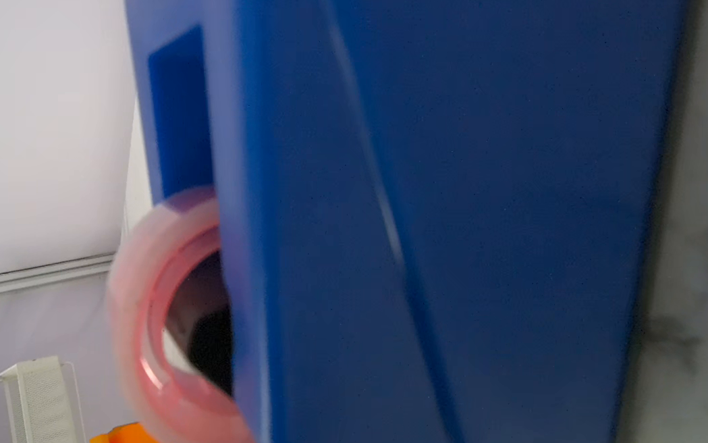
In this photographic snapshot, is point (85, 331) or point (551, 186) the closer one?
point (551, 186)

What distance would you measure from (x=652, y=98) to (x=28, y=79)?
44.3 cm

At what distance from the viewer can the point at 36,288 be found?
0.749 metres

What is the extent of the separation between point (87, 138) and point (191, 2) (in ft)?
1.639

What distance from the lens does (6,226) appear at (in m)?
0.569

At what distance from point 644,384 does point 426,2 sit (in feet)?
0.232

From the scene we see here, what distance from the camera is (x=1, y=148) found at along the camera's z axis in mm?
417

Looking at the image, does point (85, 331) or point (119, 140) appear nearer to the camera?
point (119, 140)

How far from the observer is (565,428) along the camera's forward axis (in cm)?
7.9

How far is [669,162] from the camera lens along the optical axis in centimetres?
8.1

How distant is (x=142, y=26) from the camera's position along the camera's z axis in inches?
2.71

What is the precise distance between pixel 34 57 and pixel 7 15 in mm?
45

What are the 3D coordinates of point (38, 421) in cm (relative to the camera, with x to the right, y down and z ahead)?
(-47.1, 28.2, 58.1)

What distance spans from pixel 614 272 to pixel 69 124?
19.65 inches

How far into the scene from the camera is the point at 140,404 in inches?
2.52

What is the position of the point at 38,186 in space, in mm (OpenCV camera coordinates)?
(-400, -44, 508)

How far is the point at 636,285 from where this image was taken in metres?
0.081

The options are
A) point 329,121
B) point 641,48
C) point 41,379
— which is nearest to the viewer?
point 329,121

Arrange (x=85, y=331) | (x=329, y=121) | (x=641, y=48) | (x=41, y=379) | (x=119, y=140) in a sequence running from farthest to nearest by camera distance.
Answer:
(x=85, y=331) > (x=41, y=379) > (x=119, y=140) > (x=641, y=48) > (x=329, y=121)

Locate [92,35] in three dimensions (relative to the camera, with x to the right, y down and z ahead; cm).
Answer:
(-21.5, -14.5, 34.4)

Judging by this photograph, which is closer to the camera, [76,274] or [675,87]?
[675,87]

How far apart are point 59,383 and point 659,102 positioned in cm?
79.5

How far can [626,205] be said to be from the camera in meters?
0.075
